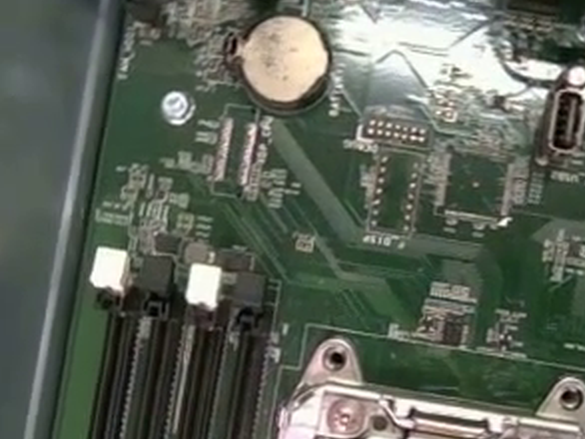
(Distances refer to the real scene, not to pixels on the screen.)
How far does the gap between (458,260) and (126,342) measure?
0.079 metres

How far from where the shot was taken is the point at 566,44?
18.6 centimetres

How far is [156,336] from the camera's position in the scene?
0.605 feet

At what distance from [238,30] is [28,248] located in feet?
0.220

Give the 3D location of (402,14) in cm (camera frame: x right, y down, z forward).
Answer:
(2.6, -4.8, 19.1)

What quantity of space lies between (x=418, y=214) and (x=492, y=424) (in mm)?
51

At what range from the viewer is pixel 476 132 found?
0.186 meters

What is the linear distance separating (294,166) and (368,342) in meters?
0.045

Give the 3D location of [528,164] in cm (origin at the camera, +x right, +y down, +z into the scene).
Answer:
(5.6, -1.3, 18.4)

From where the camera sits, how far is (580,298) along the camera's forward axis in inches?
7.03

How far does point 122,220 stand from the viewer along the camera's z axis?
0.634 ft

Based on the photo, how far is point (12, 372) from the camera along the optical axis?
0.568 feet

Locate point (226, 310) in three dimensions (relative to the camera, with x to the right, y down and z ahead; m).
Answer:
(-0.014, 0.021, 0.180)

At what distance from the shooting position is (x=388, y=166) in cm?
18.7

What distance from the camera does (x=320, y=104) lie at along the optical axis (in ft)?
0.626

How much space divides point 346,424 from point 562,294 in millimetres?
59

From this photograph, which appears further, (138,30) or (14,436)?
(138,30)

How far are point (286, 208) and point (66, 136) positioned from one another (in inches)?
1.99

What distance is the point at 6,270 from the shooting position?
0.544ft
